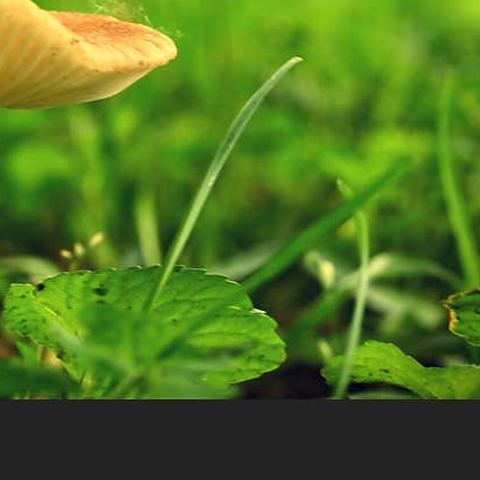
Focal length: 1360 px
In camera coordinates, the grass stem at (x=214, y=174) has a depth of 14.4 cm.
